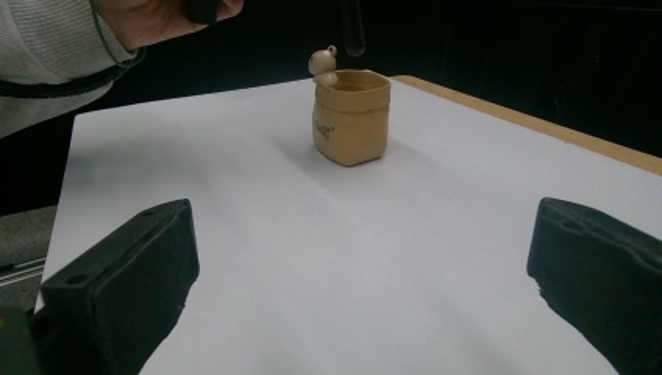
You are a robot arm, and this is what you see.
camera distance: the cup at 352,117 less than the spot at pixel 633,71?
Yes.
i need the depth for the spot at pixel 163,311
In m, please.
About 0.075m.
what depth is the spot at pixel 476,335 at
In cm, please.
About 18.5cm.
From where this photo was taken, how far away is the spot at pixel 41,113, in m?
About 0.346m.
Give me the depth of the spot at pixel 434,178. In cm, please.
About 32.5cm.
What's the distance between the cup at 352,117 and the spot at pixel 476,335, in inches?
About 8.1in.
